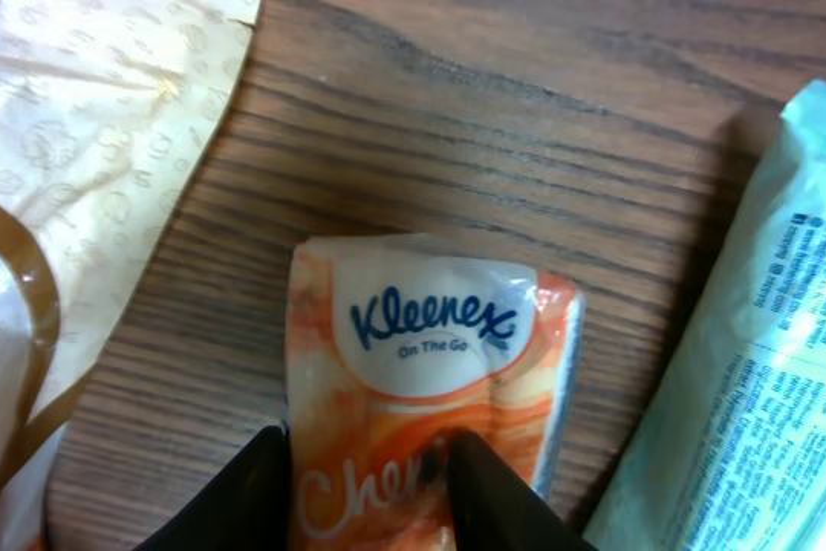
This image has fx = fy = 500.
Estimate how much forward motion is left before the fingertips draw even with the beige snack bag at (x=54, y=124). I need it in millimetres. No need to be exact. -> 15 mm.
how much do i slide the jaws over and up or down so they're lined up on the beige snack bag at (x=54, y=124)
I need it in millimetres. No need to be exact. -> Left: 55 mm / up: 59 mm.
